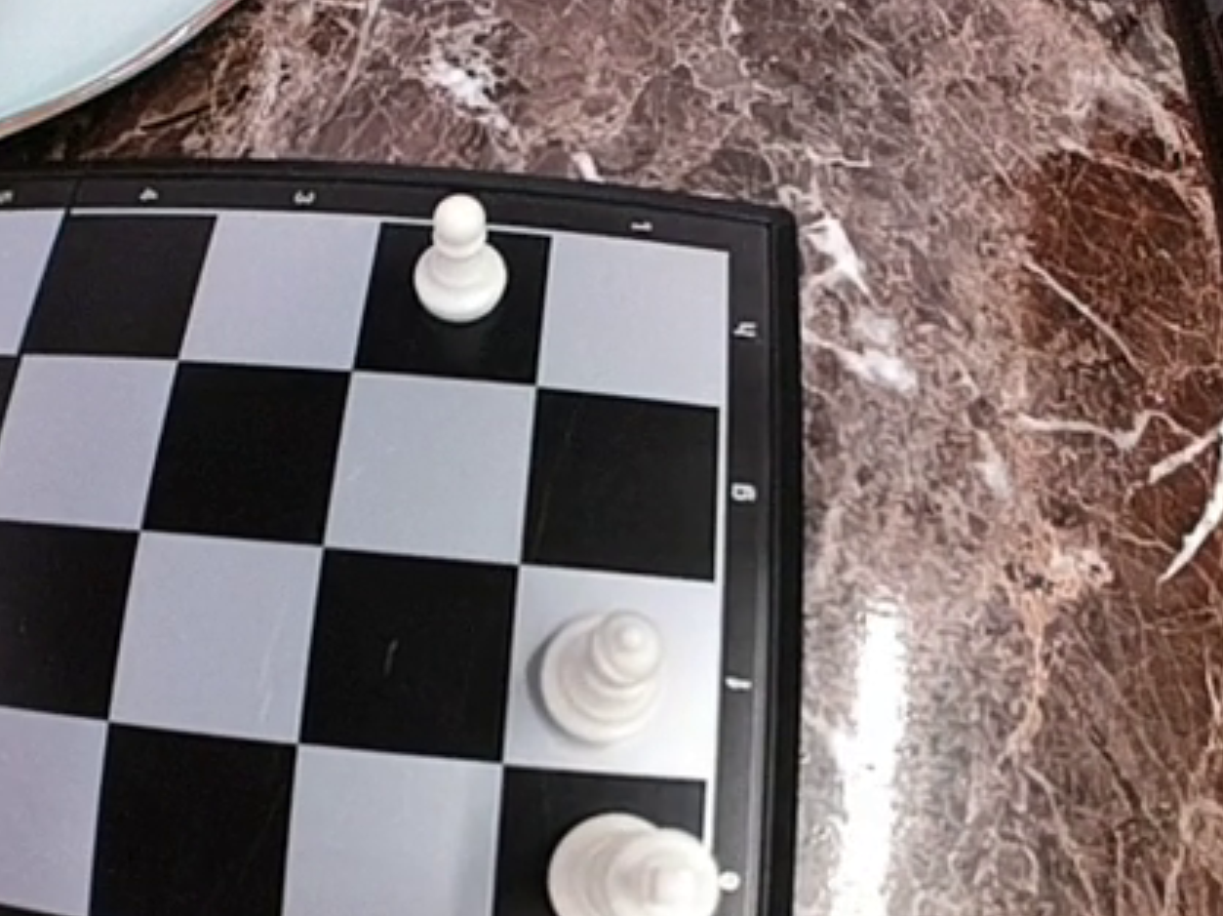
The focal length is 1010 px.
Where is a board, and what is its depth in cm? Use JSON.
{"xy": [136, 566], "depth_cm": 15.2}
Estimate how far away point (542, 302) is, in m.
0.171
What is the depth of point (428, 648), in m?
0.154
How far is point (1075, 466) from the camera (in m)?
0.194
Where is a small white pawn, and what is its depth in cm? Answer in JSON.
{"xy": [460, 276], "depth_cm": 16.2}
